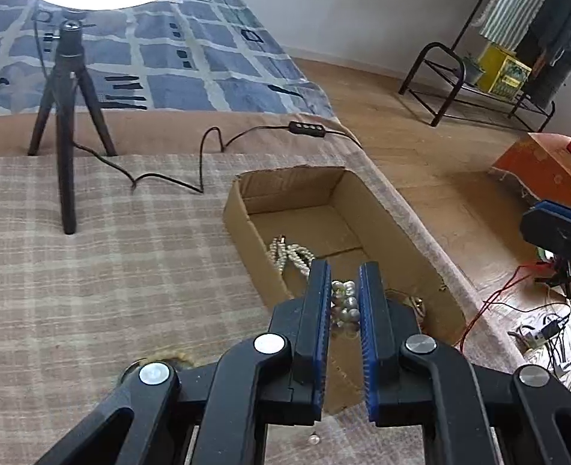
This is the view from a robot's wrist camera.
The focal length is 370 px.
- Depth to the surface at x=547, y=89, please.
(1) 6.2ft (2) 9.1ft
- 1
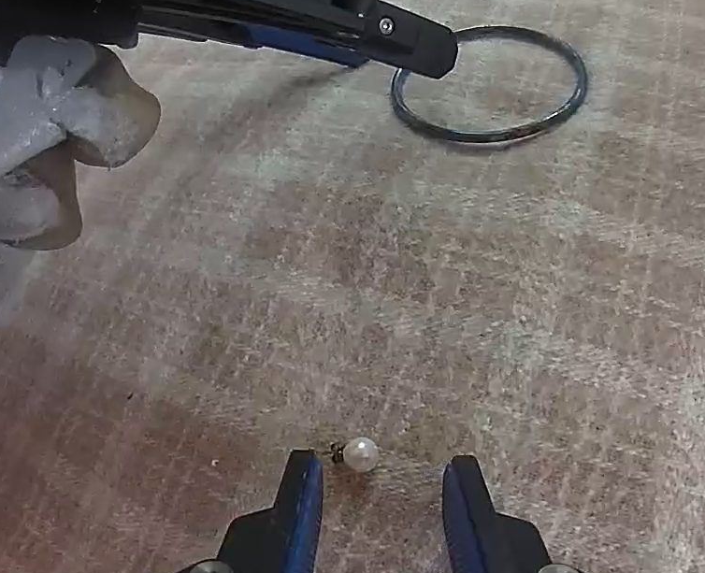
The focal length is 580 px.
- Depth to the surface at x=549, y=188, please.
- 0.5ft
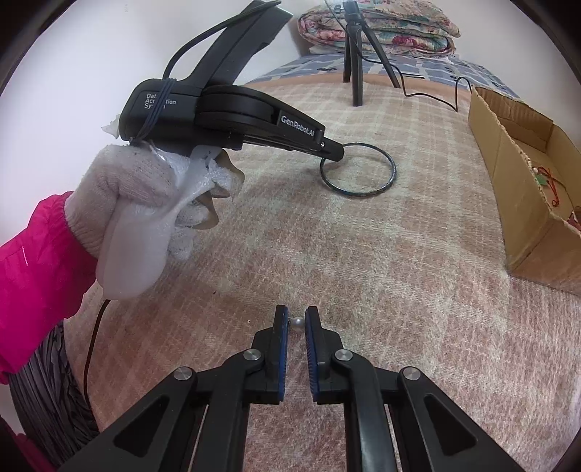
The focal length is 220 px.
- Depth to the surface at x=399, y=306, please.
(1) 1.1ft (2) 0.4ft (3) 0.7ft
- 2
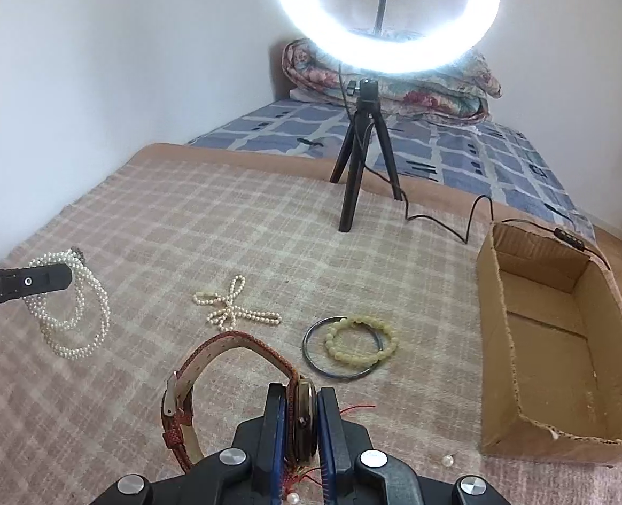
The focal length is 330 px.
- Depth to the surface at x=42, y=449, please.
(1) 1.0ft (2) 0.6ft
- 2
